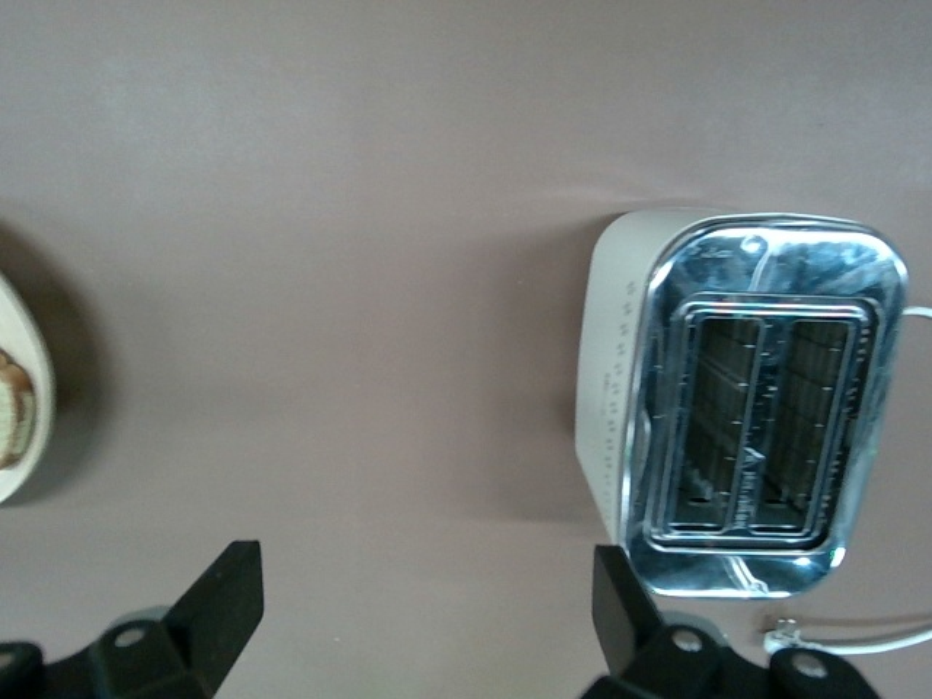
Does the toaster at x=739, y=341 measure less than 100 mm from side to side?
no
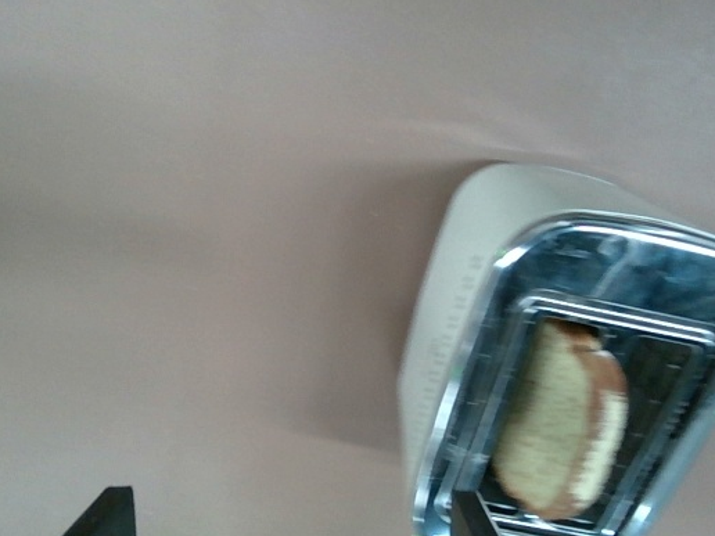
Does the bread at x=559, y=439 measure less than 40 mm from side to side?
no
